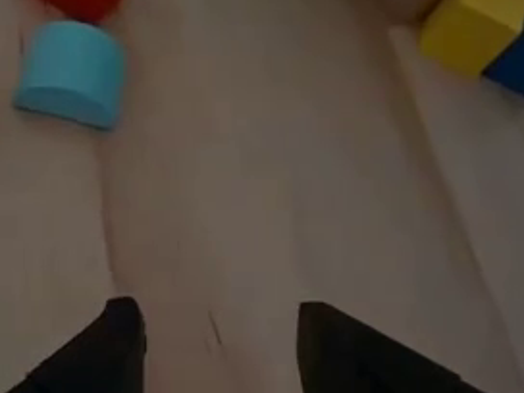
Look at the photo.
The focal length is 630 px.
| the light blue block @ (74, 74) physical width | 3.4 cm |
